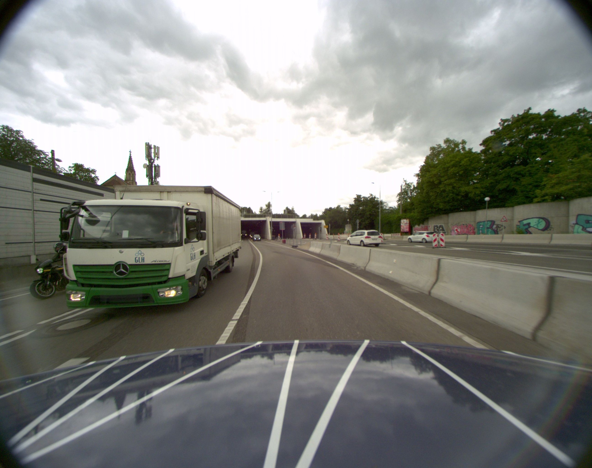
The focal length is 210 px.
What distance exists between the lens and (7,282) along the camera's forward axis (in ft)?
24.2

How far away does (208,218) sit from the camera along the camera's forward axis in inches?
233

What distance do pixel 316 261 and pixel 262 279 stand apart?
518 centimetres

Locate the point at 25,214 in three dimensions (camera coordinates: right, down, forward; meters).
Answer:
(-11.86, -0.95, 9.06)

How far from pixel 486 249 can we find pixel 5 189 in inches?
1071

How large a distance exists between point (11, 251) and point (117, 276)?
939cm

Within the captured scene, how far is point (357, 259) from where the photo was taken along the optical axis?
9.32 metres

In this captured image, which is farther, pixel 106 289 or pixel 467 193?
pixel 467 193

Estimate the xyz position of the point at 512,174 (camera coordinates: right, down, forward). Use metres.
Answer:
(27.08, -7.81, 26.12)

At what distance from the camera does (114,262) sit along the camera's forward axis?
4112 mm

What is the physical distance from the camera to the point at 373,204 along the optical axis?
53420 mm

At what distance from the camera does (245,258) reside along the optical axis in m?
15.4

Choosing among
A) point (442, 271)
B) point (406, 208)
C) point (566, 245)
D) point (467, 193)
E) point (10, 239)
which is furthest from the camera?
point (406, 208)

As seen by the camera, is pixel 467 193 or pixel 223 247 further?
pixel 467 193

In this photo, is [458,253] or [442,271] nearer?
[442,271]

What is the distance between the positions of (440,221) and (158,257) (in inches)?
1635

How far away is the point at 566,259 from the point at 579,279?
19.2ft

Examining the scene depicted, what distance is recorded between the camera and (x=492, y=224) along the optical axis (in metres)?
26.3

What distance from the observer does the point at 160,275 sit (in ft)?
13.8

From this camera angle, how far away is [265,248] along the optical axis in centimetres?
2378

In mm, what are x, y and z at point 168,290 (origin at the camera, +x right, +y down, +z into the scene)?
(-2618, 1102, 4243)

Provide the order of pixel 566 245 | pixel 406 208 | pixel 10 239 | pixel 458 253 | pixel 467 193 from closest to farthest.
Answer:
pixel 10 239
pixel 458 253
pixel 566 245
pixel 467 193
pixel 406 208

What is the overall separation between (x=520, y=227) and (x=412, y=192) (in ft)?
149
